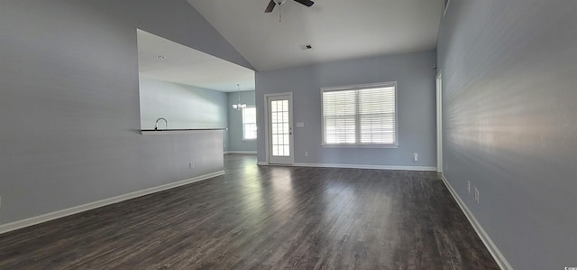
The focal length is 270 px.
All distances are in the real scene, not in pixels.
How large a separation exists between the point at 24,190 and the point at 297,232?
10.0ft

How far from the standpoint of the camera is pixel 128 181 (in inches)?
161

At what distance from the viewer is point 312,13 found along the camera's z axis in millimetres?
5039

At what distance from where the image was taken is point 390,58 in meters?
6.14

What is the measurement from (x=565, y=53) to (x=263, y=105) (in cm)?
671

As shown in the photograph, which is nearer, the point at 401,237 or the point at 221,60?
the point at 401,237

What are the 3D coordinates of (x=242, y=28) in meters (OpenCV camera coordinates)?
(-0.95, -2.23, 5.64)

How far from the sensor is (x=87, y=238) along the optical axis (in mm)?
2600

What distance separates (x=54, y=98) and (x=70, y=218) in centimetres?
145

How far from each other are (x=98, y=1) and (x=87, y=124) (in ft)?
5.57

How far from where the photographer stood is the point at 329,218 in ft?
9.83

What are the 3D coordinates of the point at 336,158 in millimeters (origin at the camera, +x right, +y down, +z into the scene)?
(1204, 585, 6734)

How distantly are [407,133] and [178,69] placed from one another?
231 inches

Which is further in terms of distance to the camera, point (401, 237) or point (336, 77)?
point (336, 77)

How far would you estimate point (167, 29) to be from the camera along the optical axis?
15.2 ft

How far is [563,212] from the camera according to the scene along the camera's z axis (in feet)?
3.83

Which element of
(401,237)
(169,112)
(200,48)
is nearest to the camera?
(401,237)

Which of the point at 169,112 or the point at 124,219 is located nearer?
the point at 124,219

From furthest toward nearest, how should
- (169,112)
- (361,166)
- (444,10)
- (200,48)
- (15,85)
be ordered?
(169,112) → (361,166) → (200,48) → (444,10) → (15,85)

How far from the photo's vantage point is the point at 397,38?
5441 millimetres

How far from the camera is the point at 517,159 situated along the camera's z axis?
1657 millimetres

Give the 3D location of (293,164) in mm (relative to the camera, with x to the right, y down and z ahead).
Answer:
(133, 797, 7223)

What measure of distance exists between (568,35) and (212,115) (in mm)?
10506
